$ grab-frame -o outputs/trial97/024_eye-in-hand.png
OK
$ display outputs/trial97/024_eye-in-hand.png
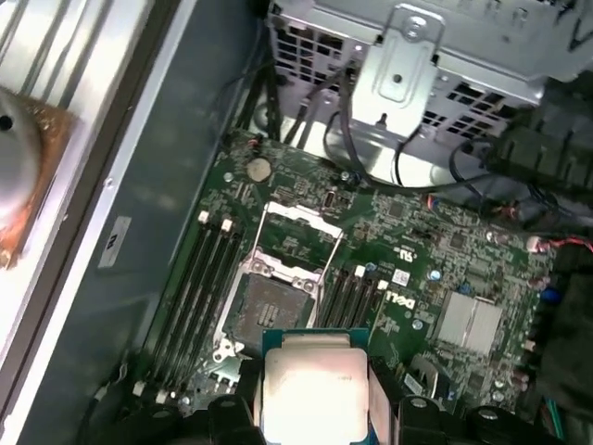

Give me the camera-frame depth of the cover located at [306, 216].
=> That's 31.7 cm.
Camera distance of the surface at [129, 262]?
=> The camera is 23.4 cm from the surface at [129, 262].
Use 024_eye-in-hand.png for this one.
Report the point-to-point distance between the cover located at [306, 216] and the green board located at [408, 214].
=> approx 8.8 cm
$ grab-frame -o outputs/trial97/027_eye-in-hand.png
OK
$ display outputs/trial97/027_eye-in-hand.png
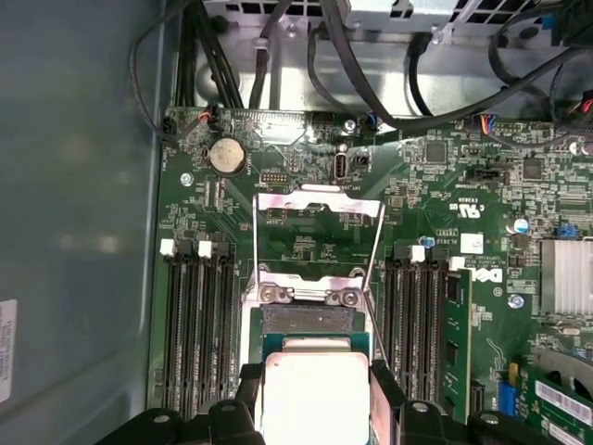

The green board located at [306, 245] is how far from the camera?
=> Approximately 21.4 cm.
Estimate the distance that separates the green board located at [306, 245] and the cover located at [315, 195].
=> roughly 5.4 cm
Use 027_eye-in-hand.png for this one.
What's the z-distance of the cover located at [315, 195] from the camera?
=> Estimated at 16.6 cm.
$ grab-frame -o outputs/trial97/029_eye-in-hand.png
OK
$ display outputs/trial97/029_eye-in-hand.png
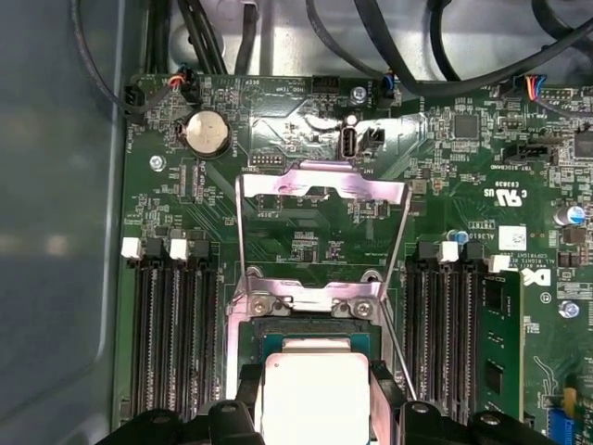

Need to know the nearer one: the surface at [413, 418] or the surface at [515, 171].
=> The surface at [413, 418] is nearer.
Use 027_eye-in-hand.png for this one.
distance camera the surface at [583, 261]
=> Approximately 20.6 cm.
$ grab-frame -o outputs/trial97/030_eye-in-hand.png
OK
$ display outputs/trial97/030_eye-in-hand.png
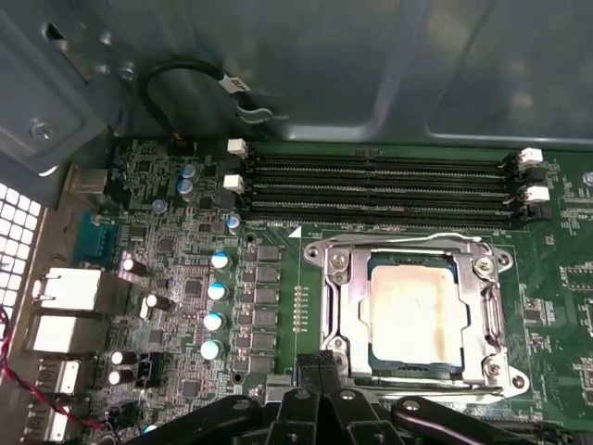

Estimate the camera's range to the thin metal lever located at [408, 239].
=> 17.9 cm.
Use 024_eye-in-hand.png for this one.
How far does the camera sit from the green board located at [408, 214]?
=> Depth: 31.7 cm.
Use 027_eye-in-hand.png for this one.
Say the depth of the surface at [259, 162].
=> Close to 21.7 cm.
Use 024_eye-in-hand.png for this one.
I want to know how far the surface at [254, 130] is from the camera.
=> 34.2 cm from the camera.
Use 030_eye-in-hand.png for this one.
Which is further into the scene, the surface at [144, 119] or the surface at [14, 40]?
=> The surface at [144, 119].
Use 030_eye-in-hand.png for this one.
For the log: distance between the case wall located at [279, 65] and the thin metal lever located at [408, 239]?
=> They're about 10.0 cm apart.
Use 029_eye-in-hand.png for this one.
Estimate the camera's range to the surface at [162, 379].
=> It's about 16.6 cm away.
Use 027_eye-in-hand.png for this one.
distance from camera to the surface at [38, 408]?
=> The surface at [38, 408] sits about 12.4 cm away.
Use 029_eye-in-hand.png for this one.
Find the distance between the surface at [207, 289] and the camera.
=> I'd estimate 16.8 cm.
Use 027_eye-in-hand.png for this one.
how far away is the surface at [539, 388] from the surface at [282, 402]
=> About 13.1 cm.
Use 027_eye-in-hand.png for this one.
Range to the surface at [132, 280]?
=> 19.2 cm.
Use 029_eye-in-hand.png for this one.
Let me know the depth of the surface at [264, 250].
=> Somewhere near 17.2 cm.
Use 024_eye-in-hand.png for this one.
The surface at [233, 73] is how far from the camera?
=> It's 29.5 cm away.
